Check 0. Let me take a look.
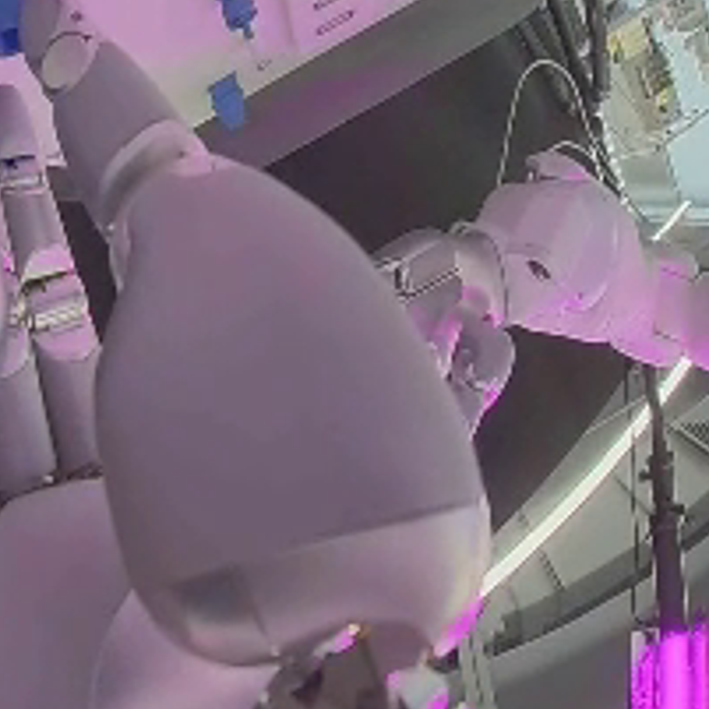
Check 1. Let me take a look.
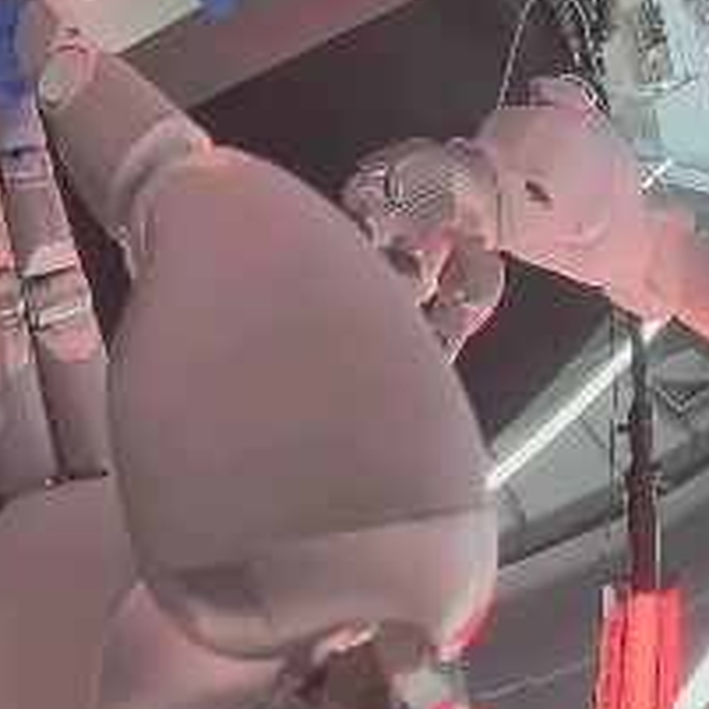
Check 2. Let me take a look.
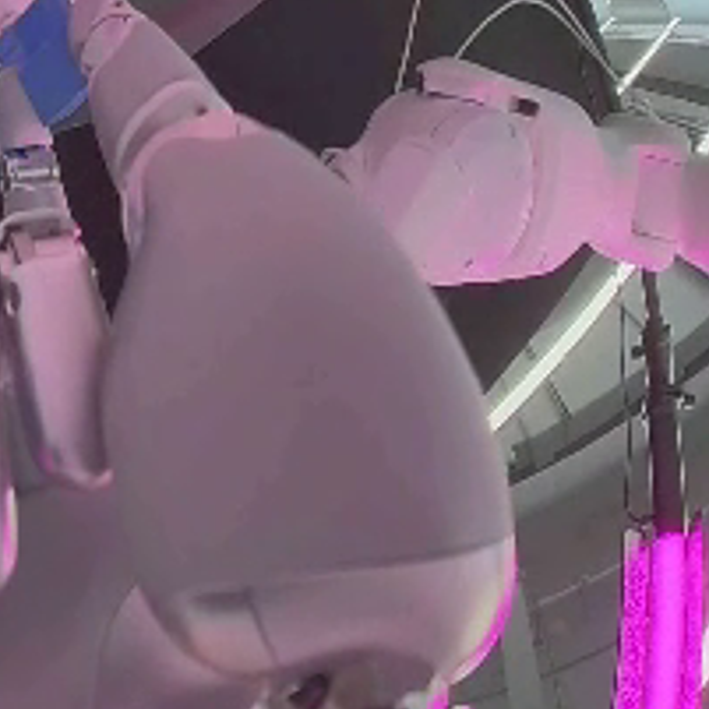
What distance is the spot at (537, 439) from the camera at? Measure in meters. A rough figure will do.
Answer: 3.6
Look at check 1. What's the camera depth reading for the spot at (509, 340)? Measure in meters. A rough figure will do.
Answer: 1.4
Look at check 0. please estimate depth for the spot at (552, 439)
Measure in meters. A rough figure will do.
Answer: 1.5
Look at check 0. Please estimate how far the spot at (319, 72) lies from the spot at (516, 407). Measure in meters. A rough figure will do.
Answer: 1.2
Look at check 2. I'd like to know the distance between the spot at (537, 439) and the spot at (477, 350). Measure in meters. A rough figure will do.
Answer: 2.5
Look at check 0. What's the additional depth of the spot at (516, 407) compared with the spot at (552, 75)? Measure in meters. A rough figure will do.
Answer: 0.7
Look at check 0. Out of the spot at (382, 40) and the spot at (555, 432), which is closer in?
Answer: spot at (382, 40)
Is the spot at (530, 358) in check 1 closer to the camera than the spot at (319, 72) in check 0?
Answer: no
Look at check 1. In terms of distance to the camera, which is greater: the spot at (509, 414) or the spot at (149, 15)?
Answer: spot at (509, 414)
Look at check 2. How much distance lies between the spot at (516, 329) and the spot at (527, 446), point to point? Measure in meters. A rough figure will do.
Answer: 2.4
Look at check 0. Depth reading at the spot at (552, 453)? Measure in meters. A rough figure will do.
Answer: 1.5
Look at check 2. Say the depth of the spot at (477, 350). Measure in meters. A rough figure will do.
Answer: 1.4
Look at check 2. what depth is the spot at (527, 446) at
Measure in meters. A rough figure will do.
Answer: 3.6
